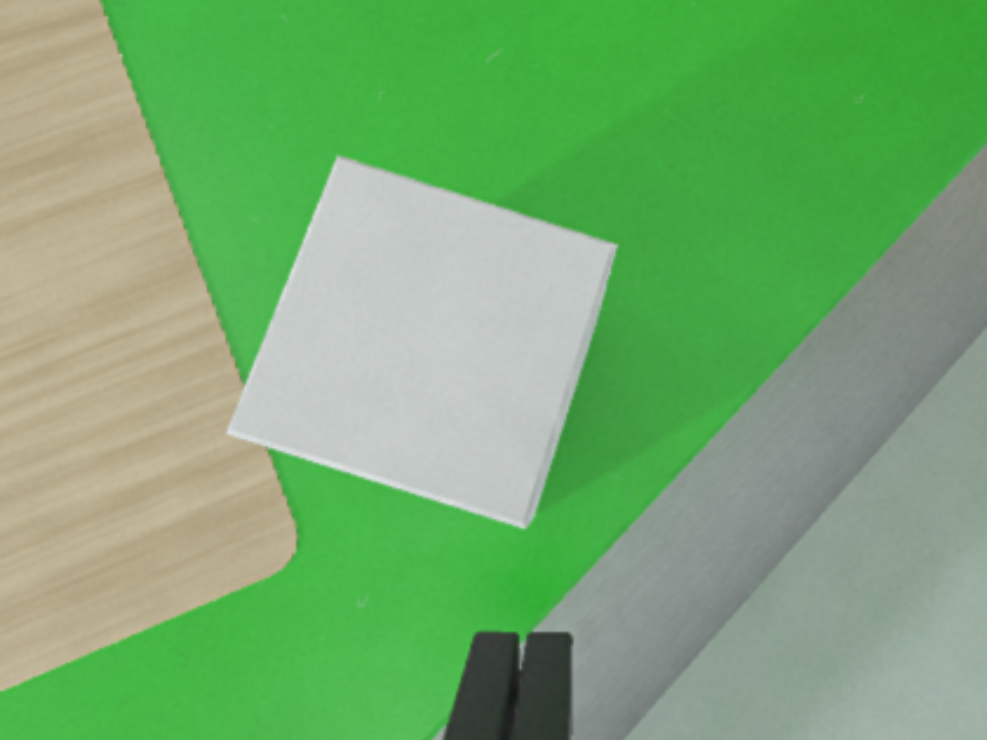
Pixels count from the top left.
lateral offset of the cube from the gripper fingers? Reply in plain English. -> The lateral move that lines the hand up with the cube is 1.9 centimetres left.
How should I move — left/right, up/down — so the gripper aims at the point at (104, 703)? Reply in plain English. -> To point right at the point at (104, 703), I need to shift 11.5 centimetres left and 4.2 centimetres down.
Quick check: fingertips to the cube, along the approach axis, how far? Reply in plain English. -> Along where the gripper points, the separation between its tips and the cube is 2.1 centimetres.
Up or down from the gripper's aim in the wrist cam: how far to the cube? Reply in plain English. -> In the gripper's own frame, the cube's up/down displacement from the approach line is 5.7 centimetres up.
